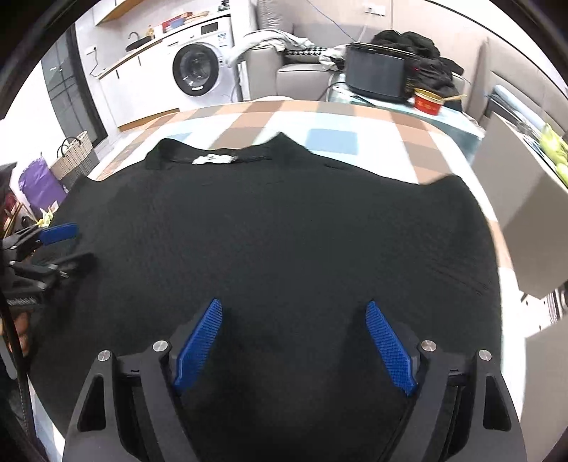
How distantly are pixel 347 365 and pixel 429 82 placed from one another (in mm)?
1102

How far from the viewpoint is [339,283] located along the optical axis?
123mm

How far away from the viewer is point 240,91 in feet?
4.274

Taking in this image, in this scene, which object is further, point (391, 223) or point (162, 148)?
point (162, 148)

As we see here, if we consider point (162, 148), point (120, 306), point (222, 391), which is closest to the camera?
point (222, 391)

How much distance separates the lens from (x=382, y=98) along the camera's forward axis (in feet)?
1.843

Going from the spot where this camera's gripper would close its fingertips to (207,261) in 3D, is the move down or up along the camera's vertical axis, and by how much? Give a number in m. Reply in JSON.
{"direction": "up", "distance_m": 0.027}

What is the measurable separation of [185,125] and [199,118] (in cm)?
3.2

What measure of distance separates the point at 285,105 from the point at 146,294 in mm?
357

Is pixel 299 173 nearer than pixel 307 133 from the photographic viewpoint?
Yes

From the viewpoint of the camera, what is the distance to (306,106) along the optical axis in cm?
31.5

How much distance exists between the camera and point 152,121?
380 mm

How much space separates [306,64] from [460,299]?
4.773 ft

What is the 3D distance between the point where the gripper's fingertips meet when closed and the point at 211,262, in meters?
0.061

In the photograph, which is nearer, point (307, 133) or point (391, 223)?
point (391, 223)

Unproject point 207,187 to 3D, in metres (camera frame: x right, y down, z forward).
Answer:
(-0.078, -0.054, 0.181)

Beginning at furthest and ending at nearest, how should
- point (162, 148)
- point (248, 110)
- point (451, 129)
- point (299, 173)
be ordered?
point (451, 129), point (248, 110), point (162, 148), point (299, 173)

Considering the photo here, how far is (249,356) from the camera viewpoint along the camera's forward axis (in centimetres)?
9.9

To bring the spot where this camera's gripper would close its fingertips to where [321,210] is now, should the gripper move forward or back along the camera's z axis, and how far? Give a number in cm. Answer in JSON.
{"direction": "forward", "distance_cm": 2.3}

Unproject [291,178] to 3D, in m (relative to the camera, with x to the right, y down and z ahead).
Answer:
(-0.002, -0.056, 0.174)

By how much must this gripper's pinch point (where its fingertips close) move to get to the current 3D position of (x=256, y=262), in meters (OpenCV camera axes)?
(-0.024, -0.026, 0.005)

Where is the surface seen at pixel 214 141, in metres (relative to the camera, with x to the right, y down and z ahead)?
(-0.106, -0.142, 0.259)

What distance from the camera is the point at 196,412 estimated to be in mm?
80

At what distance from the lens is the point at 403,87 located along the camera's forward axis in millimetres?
509

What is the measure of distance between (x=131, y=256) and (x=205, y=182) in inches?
3.76

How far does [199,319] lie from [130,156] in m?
0.365

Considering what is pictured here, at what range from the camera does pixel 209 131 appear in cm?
28.3
